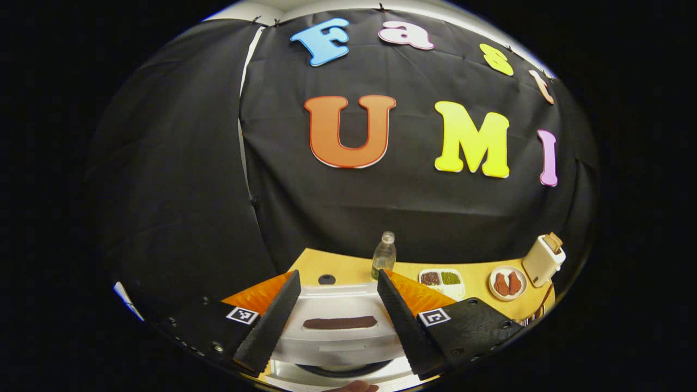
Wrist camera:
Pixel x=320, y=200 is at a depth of 61 cm.
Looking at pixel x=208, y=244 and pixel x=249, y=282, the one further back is pixel x=249, y=282.
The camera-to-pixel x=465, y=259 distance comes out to 60 cm.
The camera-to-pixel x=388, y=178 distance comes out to 57 cm.
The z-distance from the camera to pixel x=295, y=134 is 56 cm.
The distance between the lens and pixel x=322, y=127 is 55 cm.
